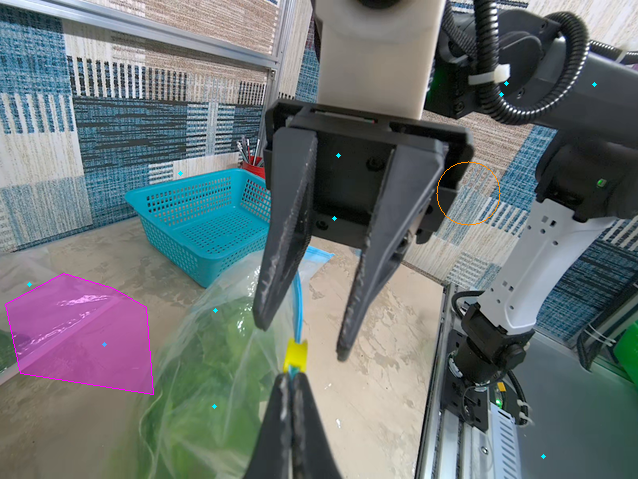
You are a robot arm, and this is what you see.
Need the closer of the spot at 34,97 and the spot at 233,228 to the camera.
The spot at 34,97.
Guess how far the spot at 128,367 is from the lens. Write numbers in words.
Thirty-five centimetres.
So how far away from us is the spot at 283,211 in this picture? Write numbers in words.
Eleven centimetres.
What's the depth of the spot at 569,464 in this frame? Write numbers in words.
Forty-seven centimetres.
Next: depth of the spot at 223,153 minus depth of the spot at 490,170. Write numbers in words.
Twelve centimetres.
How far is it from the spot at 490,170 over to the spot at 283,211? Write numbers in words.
Seventy-two centimetres.
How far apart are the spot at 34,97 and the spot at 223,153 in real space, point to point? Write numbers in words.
Forty-five centimetres.
